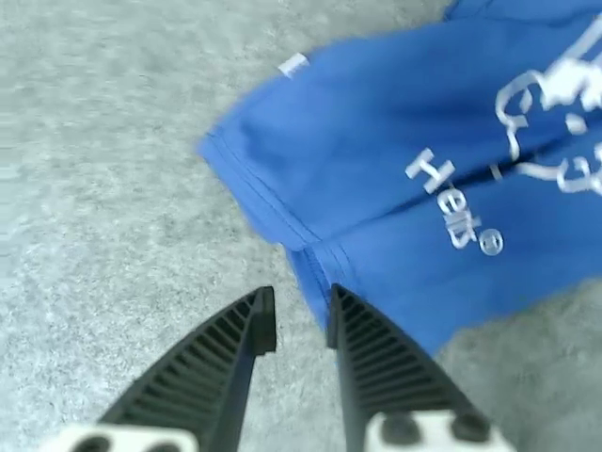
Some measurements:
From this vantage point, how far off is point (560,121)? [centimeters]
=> It's 21.4 cm away.
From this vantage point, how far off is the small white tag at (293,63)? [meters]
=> Roughly 0.215 m from the viewpoint.
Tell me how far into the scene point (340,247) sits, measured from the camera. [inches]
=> About 8.7 in.
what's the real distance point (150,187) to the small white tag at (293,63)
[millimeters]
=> Roughly 100 mm in a straight line.
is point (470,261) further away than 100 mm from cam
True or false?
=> true
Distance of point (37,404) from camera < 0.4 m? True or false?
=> true
